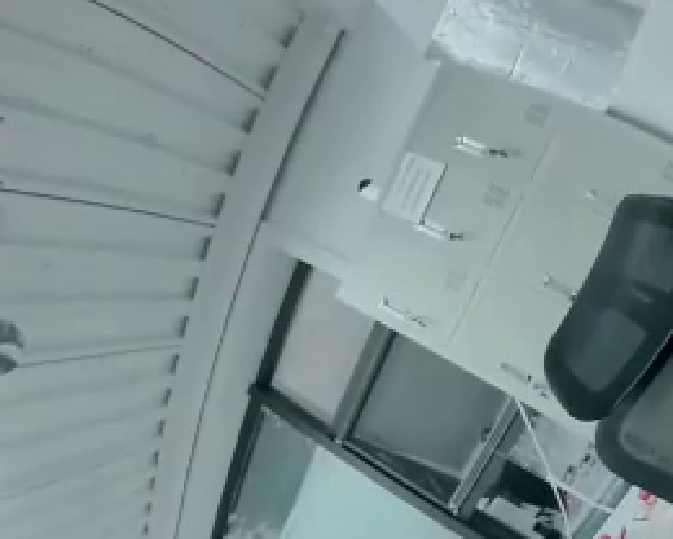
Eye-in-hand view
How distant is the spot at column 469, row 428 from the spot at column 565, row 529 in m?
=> 0.77
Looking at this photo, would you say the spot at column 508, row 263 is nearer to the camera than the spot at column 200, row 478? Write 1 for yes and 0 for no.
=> 1
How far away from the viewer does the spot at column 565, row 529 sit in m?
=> 1.49
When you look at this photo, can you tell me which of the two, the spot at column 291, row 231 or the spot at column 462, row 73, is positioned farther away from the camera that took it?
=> spot at column 291, row 231
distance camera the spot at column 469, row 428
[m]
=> 1.85
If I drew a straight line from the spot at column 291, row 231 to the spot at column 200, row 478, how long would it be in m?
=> 1.75
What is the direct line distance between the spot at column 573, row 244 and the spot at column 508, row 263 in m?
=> 0.20
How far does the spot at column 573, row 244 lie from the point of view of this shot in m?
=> 1.02
